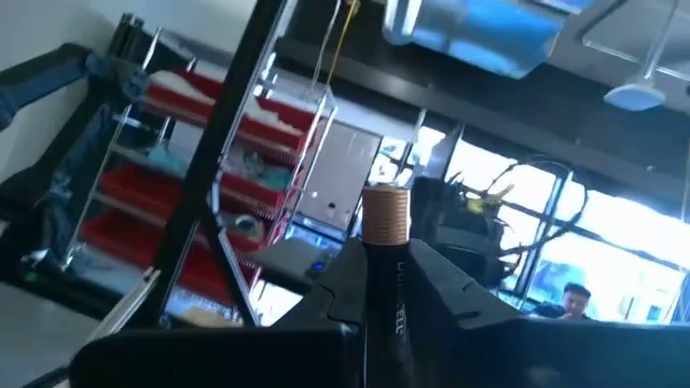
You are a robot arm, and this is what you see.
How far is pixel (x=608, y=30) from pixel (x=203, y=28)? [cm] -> 325 cm
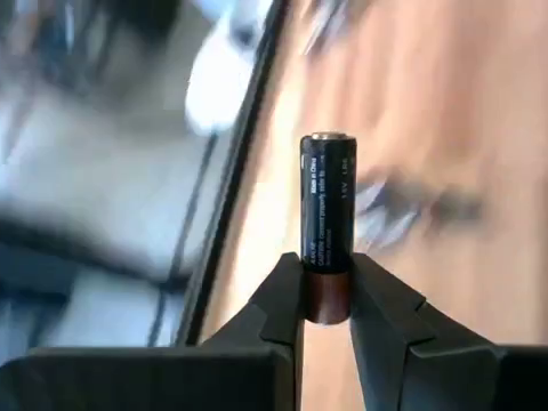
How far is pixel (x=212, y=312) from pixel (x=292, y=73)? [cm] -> 31 cm
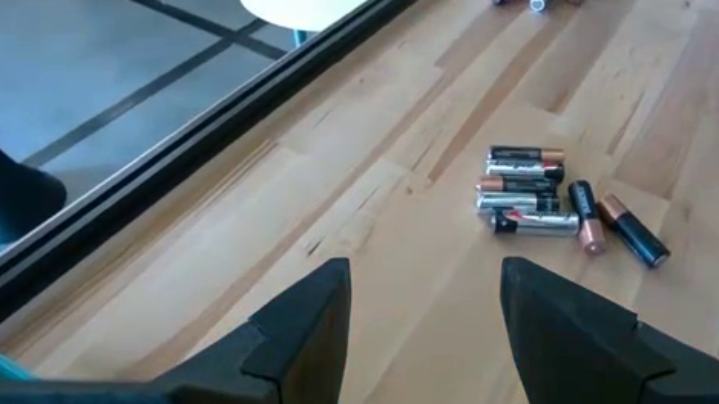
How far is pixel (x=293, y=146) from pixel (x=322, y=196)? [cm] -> 5 cm
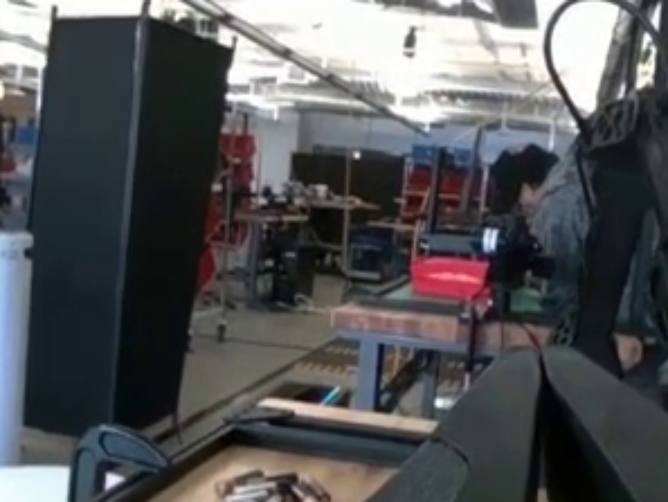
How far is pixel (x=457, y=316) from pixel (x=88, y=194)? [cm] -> 192 cm
